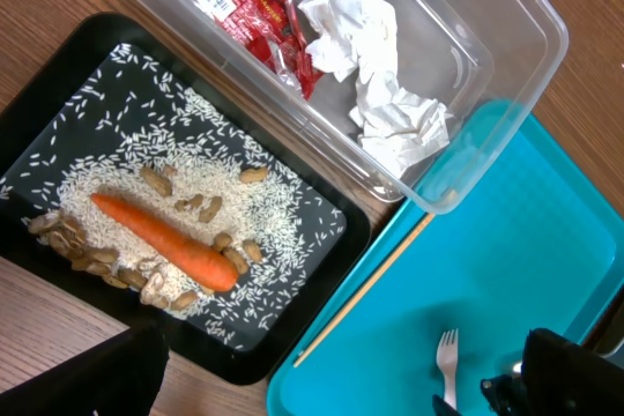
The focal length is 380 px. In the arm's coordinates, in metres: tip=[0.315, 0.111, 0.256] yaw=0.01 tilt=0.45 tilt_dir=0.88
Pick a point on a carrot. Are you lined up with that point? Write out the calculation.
Carrot: at (203, 265)
Spot straight below the gripper: (259, 213)
Gap right in the image ≈ -0.047 m
Gap up in the image ≈ -0.039 m
Image right, in the arm's axes = (cos(yaw), sin(yaw)) = (cos(0.01), sin(0.01)) = (1.000, 0.010)
Image up, in the arm's axes = (-sin(yaw), cos(yaw)) = (-0.010, 1.000)
Move = gap right × image right + gap up × image up = -0.047 × (1.000, 0.010) + (-0.039) × (-0.010, 1.000) = (-0.047, -0.039) m
Target = tip + move = (0.315, 0.111) + (-0.047, -0.039) = (0.268, 0.072) m
Distance to move = √((-0.047)² + (-0.039)²) = 0.061 m
Lined up (within 0.02 m)? 0.061 ≥ 0.02, so no
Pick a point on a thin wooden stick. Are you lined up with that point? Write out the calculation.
Thin wooden stick: at (386, 266)
Spot straight below the gripper: (259, 213)
Gap right in the image ≈ 0.126 m
Gap up in the image ≈ -0.057 m
Image right, in the arm's axes = (cos(yaw), sin(yaw)) = (cos(0.01), sin(0.01)) = (1.000, 0.010)
Image up, in the arm's axes = (-sin(yaw), cos(yaw)) = (-0.010, 1.000)
Move = gap right × image right + gap up × image up = 0.126 × (1.000, 0.010) + (-0.057) × (-0.010, 1.000) = (0.127, -0.056) m
Target = tip + move = (0.315, 0.111) + (0.127, -0.056) = (0.442, 0.055) m
Distance to move = √(0.127² + (-0.056)²) = 0.139 m
Lined up (within 0.02 m)? 0.139 ≥ 0.02, so no
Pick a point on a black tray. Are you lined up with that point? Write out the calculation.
Black tray: at (104, 30)
Spot straight below the gripper: (259, 213)
Gap right in the image ≈ -0.114 m
Gap up in the image ≈ 0.143 m
Image right, in the arm's axes = (cos(yaw), sin(yaw)) = (cos(0.01), sin(0.01)) = (1.000, 0.010)
Image up, in the arm's axes = (-sin(yaw), cos(yaw)) = (-0.010, 1.000)
Move = gap right × image right + gap up × image up = -0.114 × (1.000, 0.010) + 0.143 × (-0.010, 1.000) = (-0.115, 0.142) m
Target = tip + move = (0.315, 0.111) + (-0.115, 0.142) = (0.200, 0.253) m
Distance to move = √((-0.115)² + 0.142²) = 0.183 m
Lined up (within 0.02 m)? 0.183 ≥ 0.02, so no
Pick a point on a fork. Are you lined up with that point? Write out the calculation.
Fork: at (448, 342)
Spot straight below the gripper: (259, 213)
Gap right in the image ≈ 0.202 m
Gap up in the image ≈ -0.148 m
Image right, in the arm's axes = (cos(yaw), sin(yaw)) = (cos(0.01), sin(0.01)) = (1.000, 0.010)
Image up, in the arm's axes = (-sin(yaw), cos(yaw)) = (-0.010, 1.000)
Move = gap right × image right + gap up × image up = 0.202 × (1.000, 0.010) + (-0.148) × (-0.010, 1.000) = (0.203, -0.146) m
Target = tip + move = (0.315, 0.111) + (0.203, -0.146) = (0.518, -0.035) m
Distance to move = √(0.203² + (-0.146)²) = 0.250 m
Lined up (within 0.02 m)? 0.250 ≥ 0.02, so no
